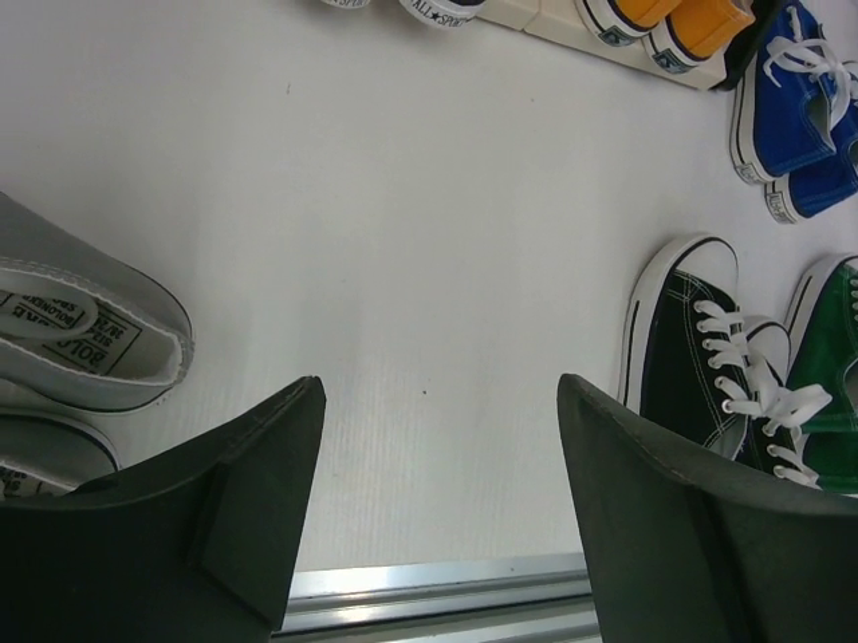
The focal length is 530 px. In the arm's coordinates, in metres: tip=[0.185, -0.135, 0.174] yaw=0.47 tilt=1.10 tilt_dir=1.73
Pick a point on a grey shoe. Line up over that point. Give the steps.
Grey shoe: at (94, 334)
Where the gripper would land: (290, 393)
Error right in the image ~ -0.094 m
Error up in the image ~ 0.025 m
Image right, in the arm's axes = (cos(yaw), sin(yaw)) = (cos(0.47), sin(0.47)) = (0.892, 0.453)
Image up, in the arm's axes = (-sin(yaw), cos(yaw)) = (-0.453, 0.892)
Move = error right * image right + error up * image up = -0.094 * (0.892, 0.453) + 0.025 * (-0.453, 0.892) = (-0.095, -0.020) m
New position = tip + move = (0.185, -0.135) + (-0.095, -0.020) = (0.090, -0.155) m
Distance to move = sqrt((-0.095)**2 + (-0.020)**2) = 0.097 m
Lined up to begin with (within 0.02 m)? 0.097 >= 0.02, so no
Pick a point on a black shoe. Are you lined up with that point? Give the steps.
Black shoe: at (684, 381)
Where the gripper would land: (290, 393)
Error right in the image ~ 0.278 m
Error up in the image ~ 0.010 m
Image right, in the arm's axes = (cos(yaw), sin(yaw)) = (cos(0.47), sin(0.47)) = (0.892, 0.453)
Image up, in the arm's axes = (-sin(yaw), cos(yaw)) = (-0.453, 0.892)
Move = error right * image right + error up * image up = 0.278 * (0.892, 0.453) + 0.010 * (-0.453, 0.892) = (0.243, 0.135) m
New position = tip + move = (0.185, -0.135) + (0.243, 0.135) = (0.428, 0.000) m
Distance to move = sqrt(0.243**2 + 0.135**2) = 0.278 m
Lined up (within 0.02 m)? 0.278 >= 0.02, so no
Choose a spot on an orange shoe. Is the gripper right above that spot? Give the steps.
Orange shoe: at (699, 27)
Where the gripper would land: (290, 393)
Error right in the image ~ 0.279 m
Error up in the image ~ 0.280 m
Image right, in the arm's axes = (cos(yaw), sin(yaw)) = (cos(0.47), sin(0.47)) = (0.892, 0.453)
Image up, in the arm's axes = (-sin(yaw), cos(yaw)) = (-0.453, 0.892)
Move = error right * image right + error up * image up = 0.279 * (0.892, 0.453) + 0.280 * (-0.453, 0.892) = (0.122, 0.376) m
New position = tip + move = (0.185, -0.135) + (0.122, 0.376) = (0.307, 0.241) m
Distance to move = sqrt(0.122**2 + 0.376**2) = 0.395 m
Lined up (within 0.02 m)? 0.395 >= 0.02, so no
